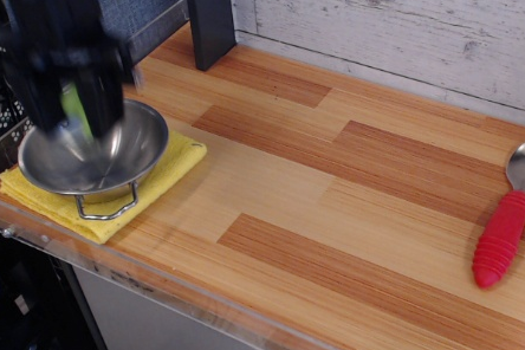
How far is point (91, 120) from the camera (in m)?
0.441
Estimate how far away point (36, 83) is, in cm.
44.7
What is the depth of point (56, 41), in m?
0.414
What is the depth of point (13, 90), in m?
0.444
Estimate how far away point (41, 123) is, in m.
0.457
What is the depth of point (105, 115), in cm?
43.8
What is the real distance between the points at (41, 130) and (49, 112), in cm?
1.2
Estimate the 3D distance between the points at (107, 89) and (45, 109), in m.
0.055
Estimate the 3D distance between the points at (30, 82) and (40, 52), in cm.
3.0
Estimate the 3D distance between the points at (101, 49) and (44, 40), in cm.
3.4
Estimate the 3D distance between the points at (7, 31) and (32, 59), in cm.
2.1
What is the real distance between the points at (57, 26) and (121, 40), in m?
0.035
